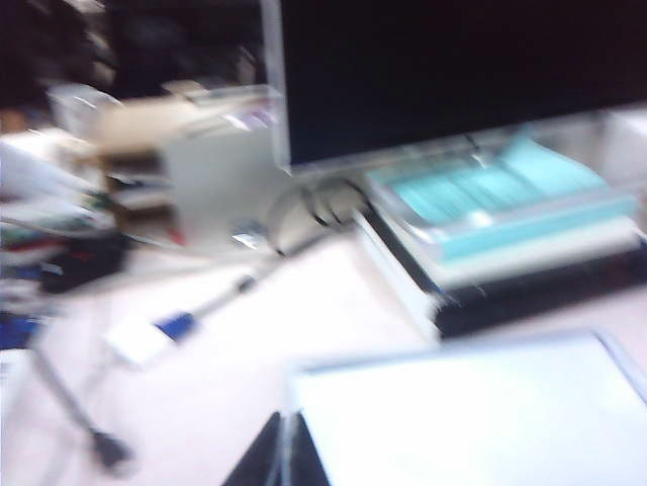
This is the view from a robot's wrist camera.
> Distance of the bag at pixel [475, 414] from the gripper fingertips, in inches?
13.6 inches
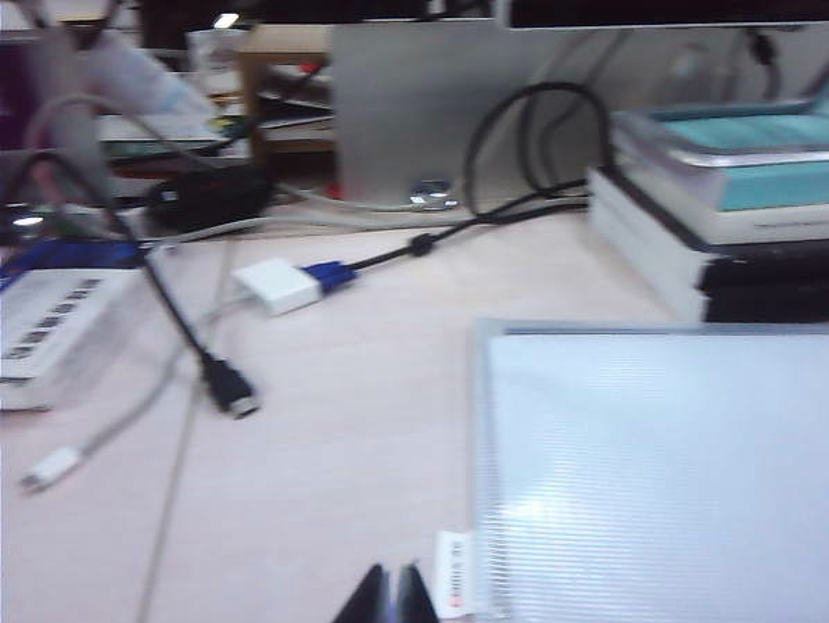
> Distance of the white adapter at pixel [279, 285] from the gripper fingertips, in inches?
15.1 inches
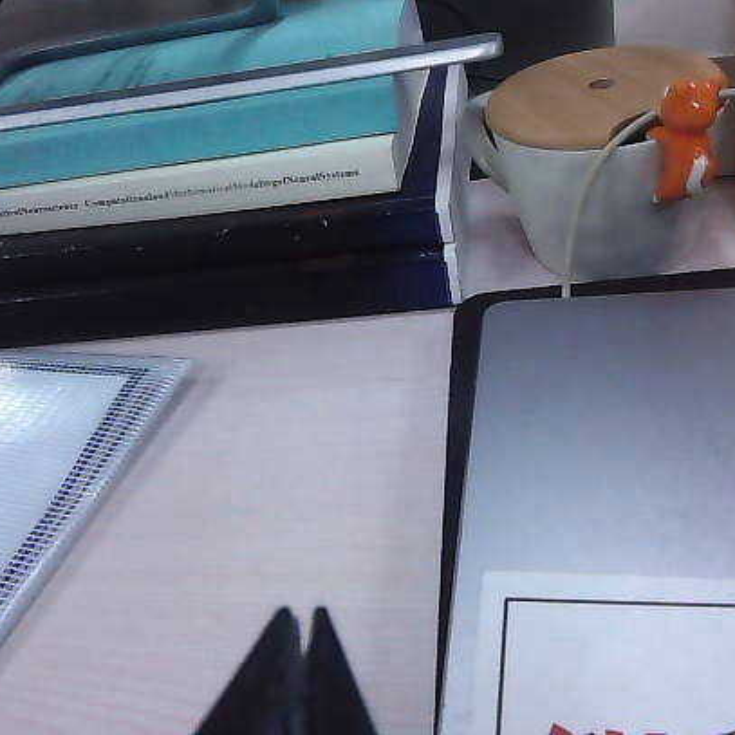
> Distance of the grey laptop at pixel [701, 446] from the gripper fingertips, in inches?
7.6 inches
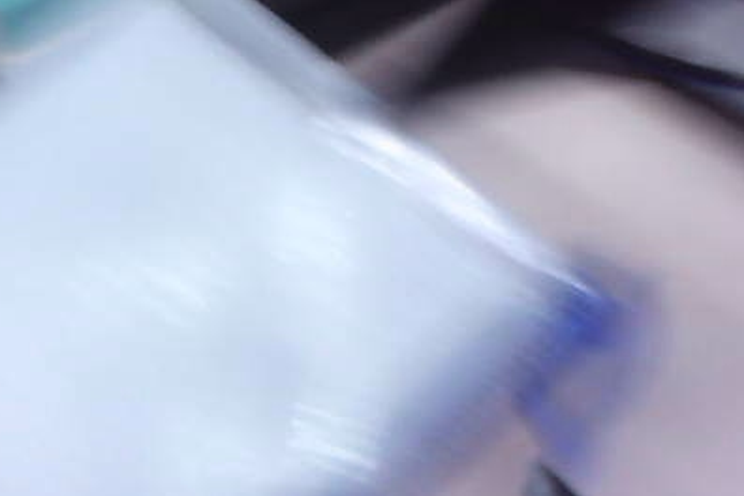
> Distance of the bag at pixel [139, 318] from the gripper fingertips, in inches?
10.4 inches
